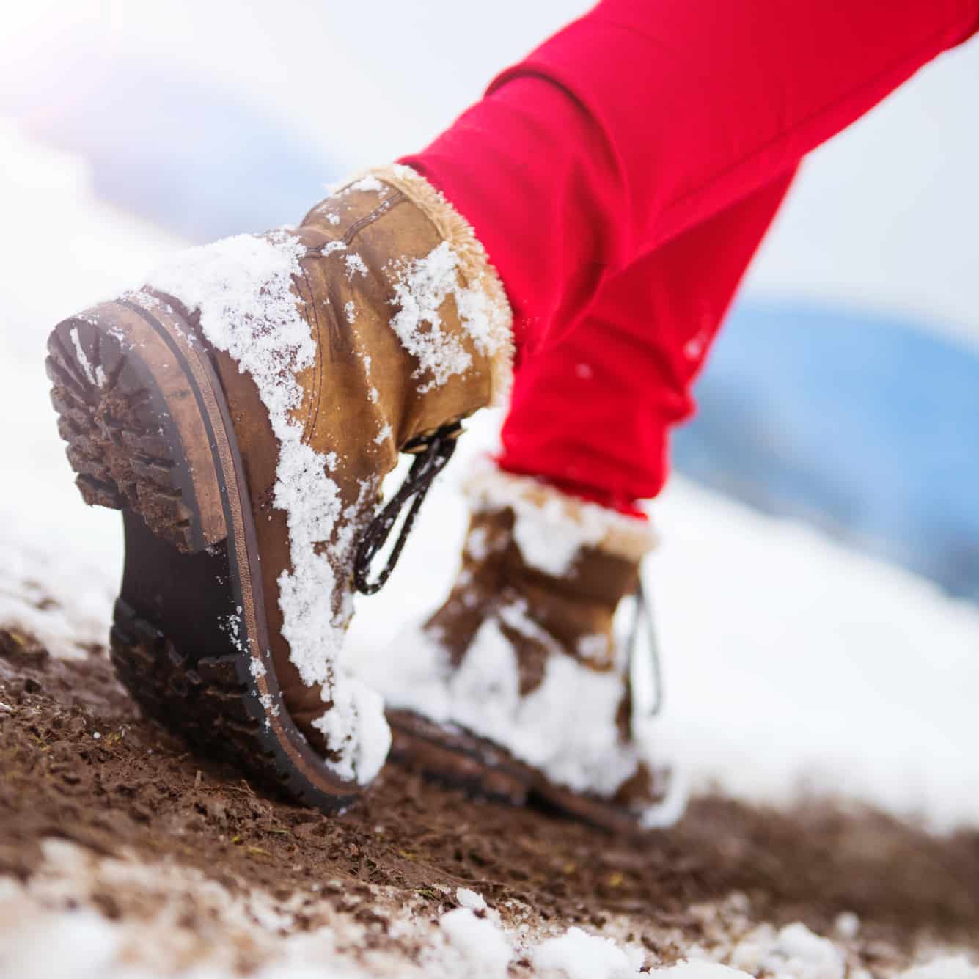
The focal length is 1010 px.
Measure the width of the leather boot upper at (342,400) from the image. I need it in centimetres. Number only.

11.4

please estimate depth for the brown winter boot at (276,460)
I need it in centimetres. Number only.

40.0

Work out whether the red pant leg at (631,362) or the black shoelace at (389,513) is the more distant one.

red pant leg

